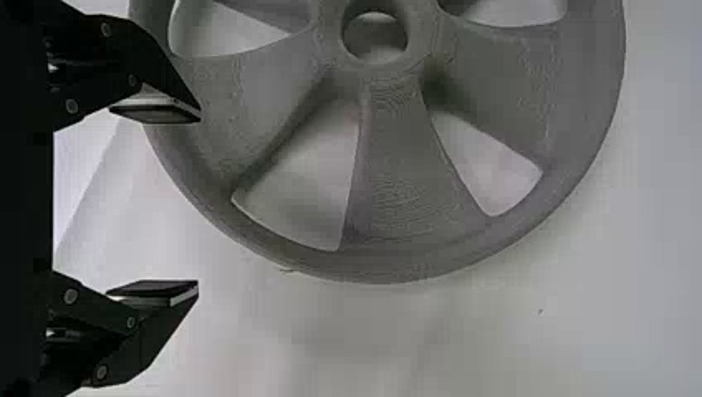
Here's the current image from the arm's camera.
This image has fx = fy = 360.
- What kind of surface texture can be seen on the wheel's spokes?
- Fine lines or ridges
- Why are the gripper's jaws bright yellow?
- The gripper's jaws are actually mostly black, not bright yellow.
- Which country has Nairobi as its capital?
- Kenya
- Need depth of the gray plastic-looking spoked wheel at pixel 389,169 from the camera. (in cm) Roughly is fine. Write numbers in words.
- Twenty-two centimetres.
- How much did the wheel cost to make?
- Can't tell from the photo
